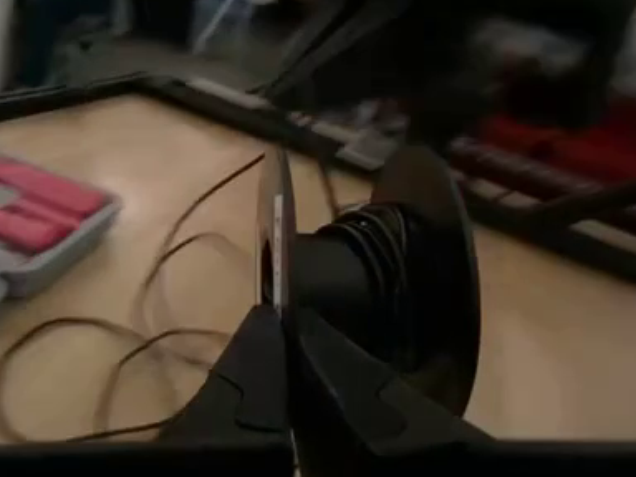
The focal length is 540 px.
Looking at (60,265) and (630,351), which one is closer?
(60,265)

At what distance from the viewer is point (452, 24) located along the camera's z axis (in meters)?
0.225

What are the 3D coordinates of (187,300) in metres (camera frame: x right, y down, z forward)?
(-0.081, 0.039, 0.327)

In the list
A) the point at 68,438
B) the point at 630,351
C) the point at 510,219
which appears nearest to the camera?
the point at 68,438

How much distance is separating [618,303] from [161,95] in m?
0.556

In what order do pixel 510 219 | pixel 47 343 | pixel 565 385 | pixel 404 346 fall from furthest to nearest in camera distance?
1. pixel 510 219
2. pixel 565 385
3. pixel 47 343
4. pixel 404 346

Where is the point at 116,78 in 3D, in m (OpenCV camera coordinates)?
(-0.253, -0.201, 0.646)

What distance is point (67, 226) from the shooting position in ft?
1.042

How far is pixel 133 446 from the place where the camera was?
0.115 feet

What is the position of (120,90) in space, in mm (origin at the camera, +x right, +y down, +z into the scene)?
(-248, -186, 646)

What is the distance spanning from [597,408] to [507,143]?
5.135 ft

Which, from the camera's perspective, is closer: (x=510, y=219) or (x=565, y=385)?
(x=565, y=385)

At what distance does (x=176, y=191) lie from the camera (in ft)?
1.508

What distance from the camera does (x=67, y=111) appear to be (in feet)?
1.791

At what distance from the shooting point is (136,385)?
25.3 cm

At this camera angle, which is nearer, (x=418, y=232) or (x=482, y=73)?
(x=418, y=232)

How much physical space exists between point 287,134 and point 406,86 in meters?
0.423

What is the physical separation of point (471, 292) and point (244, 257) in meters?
0.282

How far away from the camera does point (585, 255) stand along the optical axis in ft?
1.995

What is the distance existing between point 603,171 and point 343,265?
186.3 centimetres

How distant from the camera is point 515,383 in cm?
36.8

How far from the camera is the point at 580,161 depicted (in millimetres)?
1795

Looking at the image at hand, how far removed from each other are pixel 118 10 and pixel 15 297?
2779mm
